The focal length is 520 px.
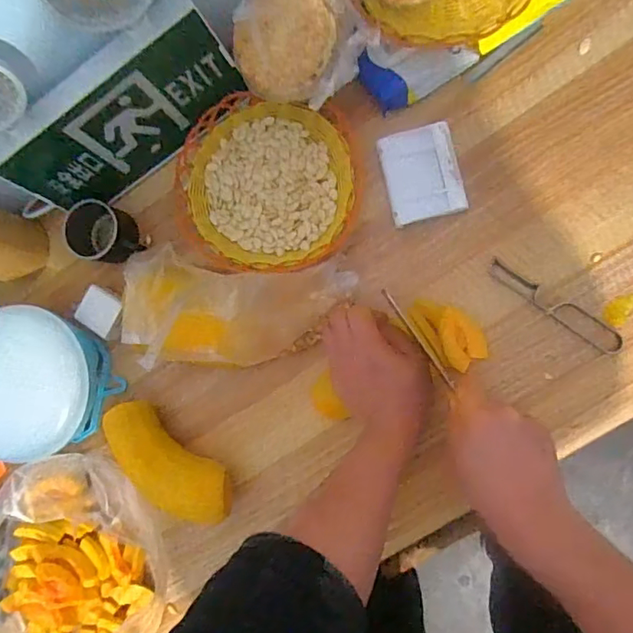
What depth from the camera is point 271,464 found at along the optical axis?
604 millimetres

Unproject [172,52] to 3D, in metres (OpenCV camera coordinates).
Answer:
(-0.145, -0.265, 0.517)

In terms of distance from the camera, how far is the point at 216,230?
596 mm

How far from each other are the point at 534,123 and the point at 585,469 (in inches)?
38.05

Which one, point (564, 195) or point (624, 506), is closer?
point (564, 195)

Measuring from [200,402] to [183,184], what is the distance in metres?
0.261

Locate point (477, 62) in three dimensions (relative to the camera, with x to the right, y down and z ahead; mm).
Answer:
(173, -274, 557)

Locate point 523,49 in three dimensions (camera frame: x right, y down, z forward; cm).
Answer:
(22.2, -28.7, 55.4)

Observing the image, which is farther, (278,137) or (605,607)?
(278,137)

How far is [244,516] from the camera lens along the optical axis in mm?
608

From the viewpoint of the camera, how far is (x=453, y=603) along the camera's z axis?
1.275 m

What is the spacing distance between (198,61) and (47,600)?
0.610 m

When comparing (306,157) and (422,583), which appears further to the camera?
(422,583)

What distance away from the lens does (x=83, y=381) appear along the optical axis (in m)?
0.595

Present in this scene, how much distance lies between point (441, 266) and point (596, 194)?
0.173 metres

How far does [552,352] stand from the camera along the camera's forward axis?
1.759 ft

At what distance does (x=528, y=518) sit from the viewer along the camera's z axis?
0.419 meters

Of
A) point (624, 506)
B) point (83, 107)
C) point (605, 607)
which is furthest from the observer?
point (624, 506)

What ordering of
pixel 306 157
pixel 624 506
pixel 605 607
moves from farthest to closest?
pixel 624 506
pixel 306 157
pixel 605 607

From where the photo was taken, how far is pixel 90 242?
2.087 ft

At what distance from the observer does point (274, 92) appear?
0.512m

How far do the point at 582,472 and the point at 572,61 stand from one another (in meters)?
1.002

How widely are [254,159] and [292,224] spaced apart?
9.0cm
